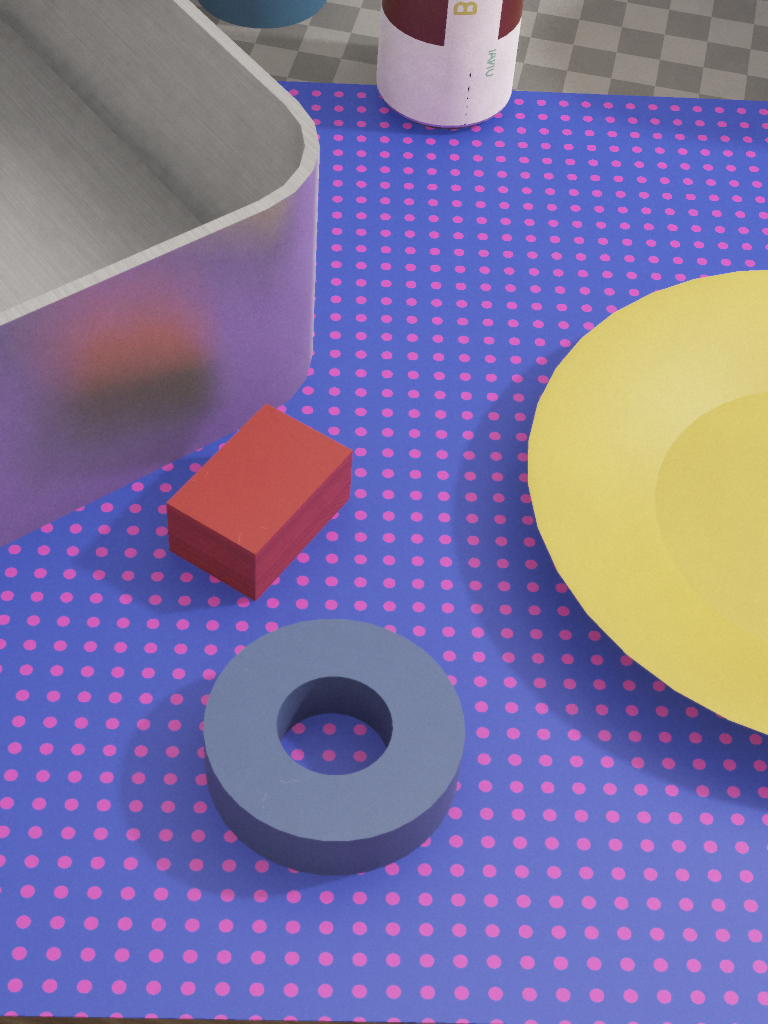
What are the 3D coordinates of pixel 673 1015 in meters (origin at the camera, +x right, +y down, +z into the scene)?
(0.075, 0.130, 0.460)

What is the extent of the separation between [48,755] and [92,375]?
11.0 centimetres

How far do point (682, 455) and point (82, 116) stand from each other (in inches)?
10.46

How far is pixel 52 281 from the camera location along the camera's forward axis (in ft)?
2.017

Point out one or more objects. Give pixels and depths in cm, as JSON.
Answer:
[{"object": "block", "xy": [259, 501], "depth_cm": 53.2}]

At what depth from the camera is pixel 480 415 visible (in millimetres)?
590

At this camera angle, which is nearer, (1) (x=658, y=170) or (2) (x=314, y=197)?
(2) (x=314, y=197)

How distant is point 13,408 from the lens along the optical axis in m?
0.506

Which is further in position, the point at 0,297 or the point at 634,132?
the point at 634,132

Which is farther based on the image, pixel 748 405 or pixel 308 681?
pixel 748 405

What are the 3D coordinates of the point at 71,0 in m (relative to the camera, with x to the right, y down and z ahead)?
(-0.113, -0.186, 0.645)

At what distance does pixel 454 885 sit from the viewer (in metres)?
0.480

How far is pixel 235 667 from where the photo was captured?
19.61 inches

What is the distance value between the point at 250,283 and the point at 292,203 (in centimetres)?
2.8

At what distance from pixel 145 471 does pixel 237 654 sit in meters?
0.089

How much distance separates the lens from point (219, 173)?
23.90 inches

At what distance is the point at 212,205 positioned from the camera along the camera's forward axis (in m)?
0.623

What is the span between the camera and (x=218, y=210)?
0.621m
